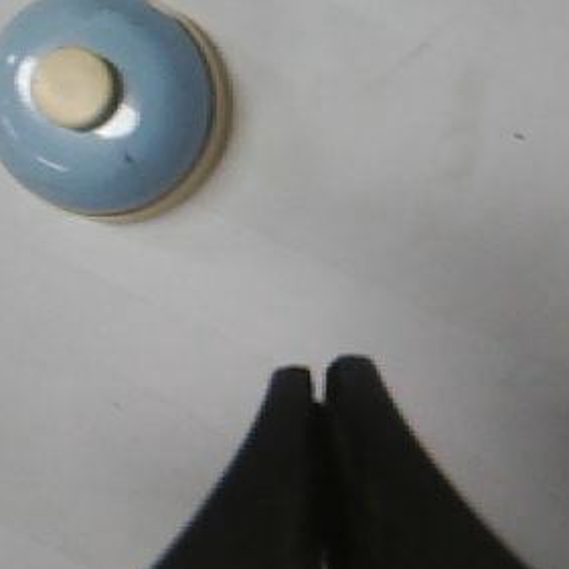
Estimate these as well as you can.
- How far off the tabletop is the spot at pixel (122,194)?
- ~2.5 cm.
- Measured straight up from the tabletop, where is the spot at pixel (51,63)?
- ~4.1 cm.
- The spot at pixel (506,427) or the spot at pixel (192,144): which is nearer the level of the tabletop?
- The spot at pixel (506,427).
